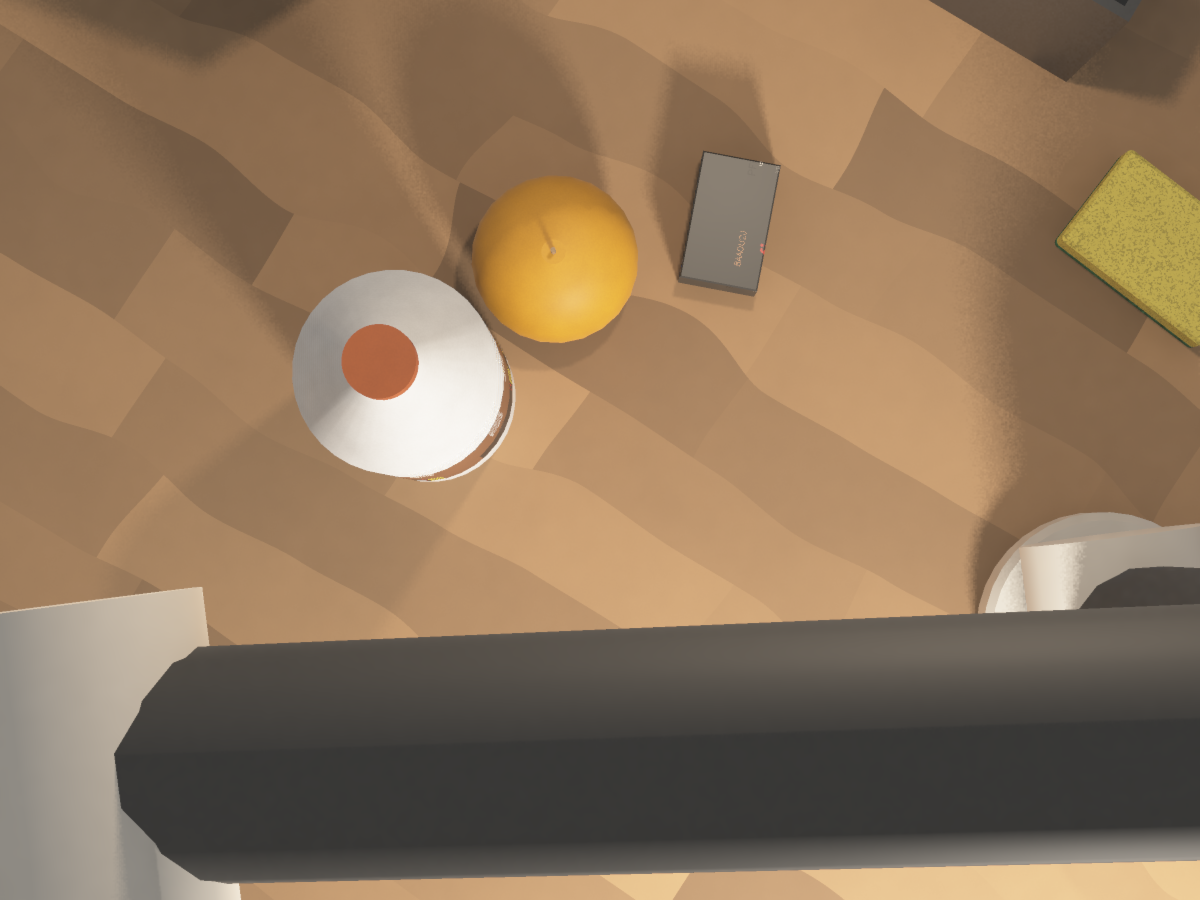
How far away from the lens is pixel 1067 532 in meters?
1.366

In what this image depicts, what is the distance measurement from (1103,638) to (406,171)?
2.382 ft

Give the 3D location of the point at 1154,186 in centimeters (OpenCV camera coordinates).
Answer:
(28.0, -13.3, 137.9)

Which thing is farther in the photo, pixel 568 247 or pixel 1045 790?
pixel 568 247

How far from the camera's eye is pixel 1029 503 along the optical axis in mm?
1402

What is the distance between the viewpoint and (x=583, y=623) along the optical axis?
1.401m

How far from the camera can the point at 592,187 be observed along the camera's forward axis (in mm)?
1354

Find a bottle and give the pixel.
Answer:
(403, 378)

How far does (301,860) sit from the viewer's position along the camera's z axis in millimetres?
794

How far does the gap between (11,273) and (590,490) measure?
0.319 meters

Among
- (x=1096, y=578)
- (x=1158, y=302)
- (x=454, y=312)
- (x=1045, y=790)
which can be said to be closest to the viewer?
(x=1045, y=790)

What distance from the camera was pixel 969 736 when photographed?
74.3 cm

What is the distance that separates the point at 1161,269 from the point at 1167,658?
0.667m

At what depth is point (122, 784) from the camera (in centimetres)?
79.3

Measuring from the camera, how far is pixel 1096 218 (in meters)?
1.378

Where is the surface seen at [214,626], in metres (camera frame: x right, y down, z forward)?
(-0.198, 0.091, 1.402)

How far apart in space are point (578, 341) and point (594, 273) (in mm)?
78

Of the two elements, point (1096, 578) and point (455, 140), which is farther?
point (455, 140)
